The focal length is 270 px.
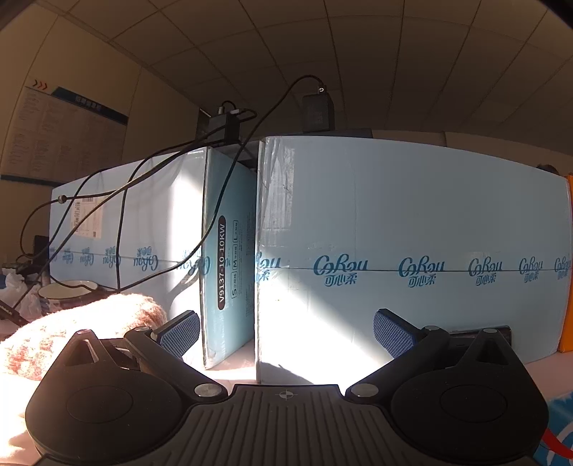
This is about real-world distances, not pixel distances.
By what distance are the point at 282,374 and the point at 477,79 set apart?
3245 millimetres

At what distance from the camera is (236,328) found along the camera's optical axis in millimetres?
365

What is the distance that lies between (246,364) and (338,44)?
255.5 centimetres

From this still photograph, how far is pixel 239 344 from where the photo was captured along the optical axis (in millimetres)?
373

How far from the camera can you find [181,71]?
2247mm

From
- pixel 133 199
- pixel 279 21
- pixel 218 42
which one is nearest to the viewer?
pixel 133 199

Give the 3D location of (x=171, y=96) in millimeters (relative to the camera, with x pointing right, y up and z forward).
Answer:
(-1355, 1766, 2554)

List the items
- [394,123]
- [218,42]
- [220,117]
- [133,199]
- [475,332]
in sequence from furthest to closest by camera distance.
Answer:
[394,123] > [218,42] > [220,117] > [133,199] > [475,332]

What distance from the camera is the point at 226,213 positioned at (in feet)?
1.090

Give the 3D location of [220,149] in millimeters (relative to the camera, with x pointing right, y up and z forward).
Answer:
(-84, 124, 315)

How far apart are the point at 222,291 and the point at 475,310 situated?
0.309 meters

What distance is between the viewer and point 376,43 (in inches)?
69.63

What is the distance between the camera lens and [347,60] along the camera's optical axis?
6.904ft

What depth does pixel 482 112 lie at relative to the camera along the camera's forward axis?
8.174ft

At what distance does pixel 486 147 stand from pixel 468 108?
103.3 cm

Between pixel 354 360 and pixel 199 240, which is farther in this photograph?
pixel 199 240

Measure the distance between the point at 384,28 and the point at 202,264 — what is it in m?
2.379

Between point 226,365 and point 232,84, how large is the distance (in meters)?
3.114

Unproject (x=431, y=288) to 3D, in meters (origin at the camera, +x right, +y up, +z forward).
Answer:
(0.151, -0.043, 0.248)

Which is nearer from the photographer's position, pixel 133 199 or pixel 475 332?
pixel 475 332

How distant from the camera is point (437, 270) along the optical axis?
248 mm

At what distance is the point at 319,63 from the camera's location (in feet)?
7.222

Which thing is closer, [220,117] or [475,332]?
[475,332]
